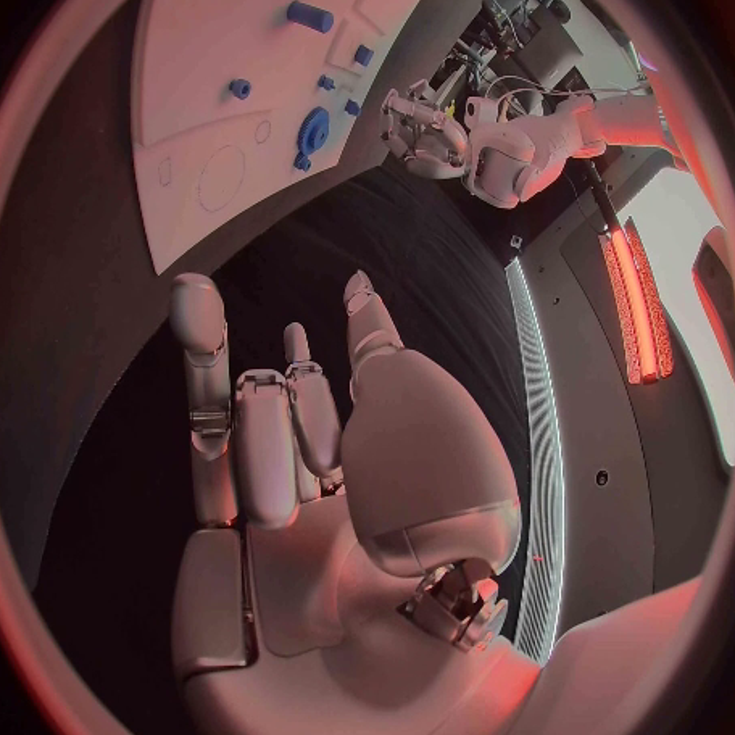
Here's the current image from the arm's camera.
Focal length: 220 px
(1) Tell me if the surface at [202, 207] is farther away than the surface at [484, 321]. Format: JSON
Solution: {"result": false}
(2) How far into the scene is the surface at [429, 287], counting from the camera? Measure in cm. Format: JSON
Solution: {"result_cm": 123}
(3) Tell me the distance from the camera to the surface at [340, 271]. Measure in cm. Format: JSON
Solution: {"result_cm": 89}
(4) What's the z-distance of the surface at [461, 240] from the camera? Measure in cm. Format: JSON
Solution: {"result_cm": 208}
(5) For this image, determine the depth of the surface at [394, 208]. Measure in cm. Format: JSON
Solution: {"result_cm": 149}
(6) What is the depth value of the surface at [469, 268]? Measure in cm. Format: JSON
Solution: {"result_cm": 182}
(7) Could you tell me how far apart the surface at [461, 240] and the surface at [484, 321] really are? Measure in cm. Format: JSON
Solution: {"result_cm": 102}
